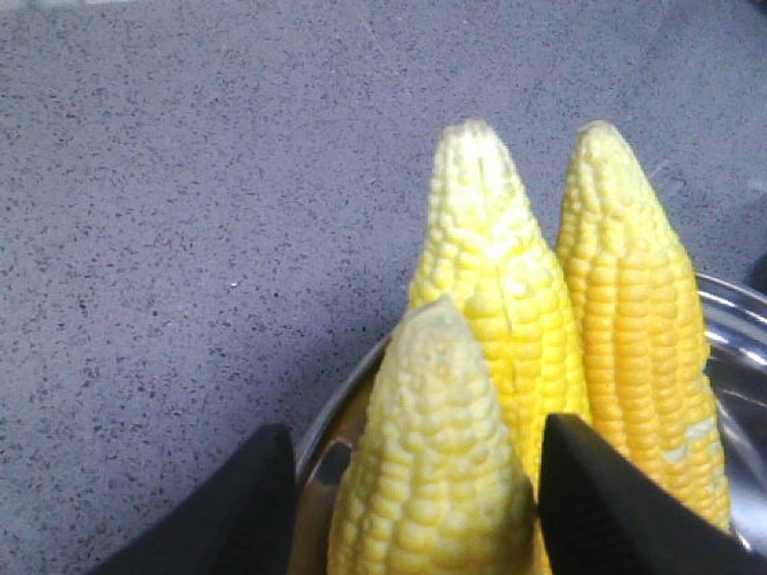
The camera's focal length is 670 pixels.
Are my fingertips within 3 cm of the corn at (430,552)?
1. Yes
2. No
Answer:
1.
